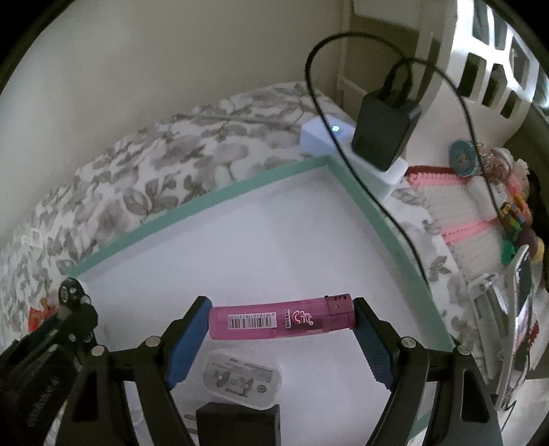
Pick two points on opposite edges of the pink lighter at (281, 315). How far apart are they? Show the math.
Real span ≈ 1.8 cm
Edge pixels: (280, 302), (283, 337)
Span in the image = √((283 - 280)² + (337 - 302)²) = 35 px
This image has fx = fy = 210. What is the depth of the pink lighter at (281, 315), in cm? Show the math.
Distance = focal length × real span / span in the image = 210 × 1.8 / 35 = 10.8 cm
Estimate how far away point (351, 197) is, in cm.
17.1
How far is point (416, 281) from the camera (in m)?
0.127
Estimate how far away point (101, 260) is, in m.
0.151
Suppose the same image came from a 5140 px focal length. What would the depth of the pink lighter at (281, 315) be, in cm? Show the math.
Distance = focal length × real span / span in the image = 5140 × 1.8 / 35 = 264.3 cm
